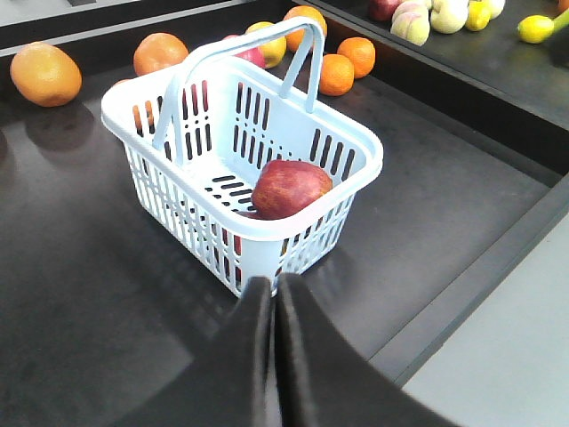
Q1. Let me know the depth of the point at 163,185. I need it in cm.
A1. ~45.4 centimetres

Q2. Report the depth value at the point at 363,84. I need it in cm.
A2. ~83.7 centimetres

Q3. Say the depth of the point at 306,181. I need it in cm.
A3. ~42.0 centimetres

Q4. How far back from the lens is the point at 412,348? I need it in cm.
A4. ~37.0 centimetres

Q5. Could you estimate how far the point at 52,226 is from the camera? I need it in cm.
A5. ~52.0 centimetres

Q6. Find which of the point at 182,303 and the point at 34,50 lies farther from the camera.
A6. the point at 34,50

